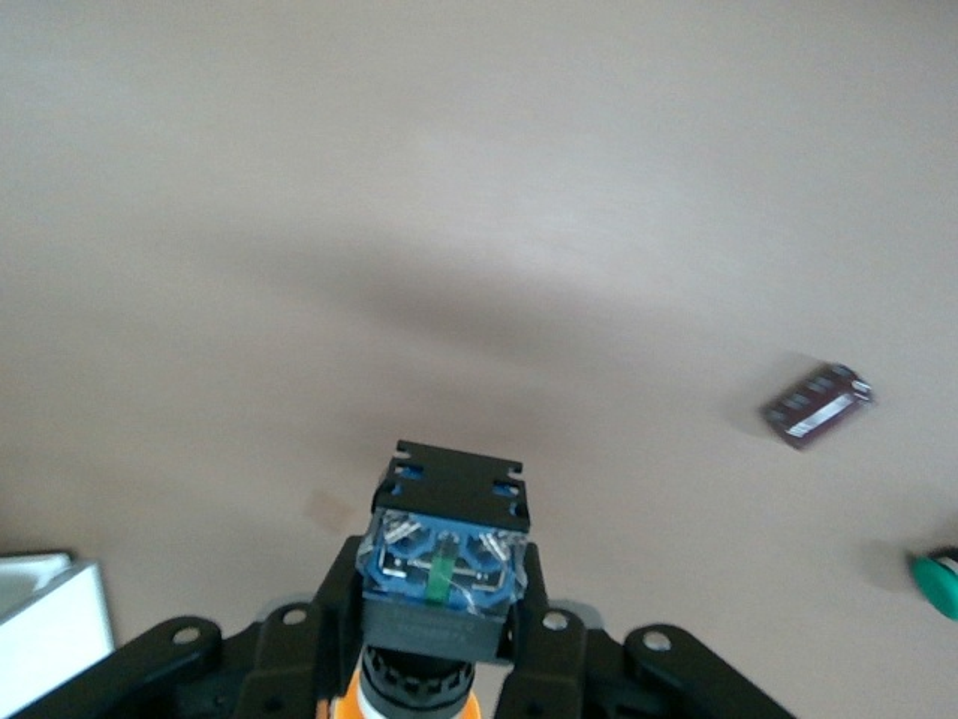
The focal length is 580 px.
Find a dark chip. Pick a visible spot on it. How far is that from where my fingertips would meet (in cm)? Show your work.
Where the fingertips would meet: pixel (444, 572), depth ≈ 16.4 cm
Dark chip: pixel (816, 405), depth ≈ 33.4 cm
Ahead = object depth − fingertip depth = 33.4 − 16.4 = 17.0 cm
Right of the fingertips ≈ 20.4 cm
Down from the fingertips ≈ -3.5 cm
Straight-line distance = √(ahead² + right² + down²) = √(17.0² + 20.4² + (-3.5)²) = 26.8 cm
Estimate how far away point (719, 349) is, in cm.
35.4
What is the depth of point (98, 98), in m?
0.355
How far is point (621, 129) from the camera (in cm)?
33.5
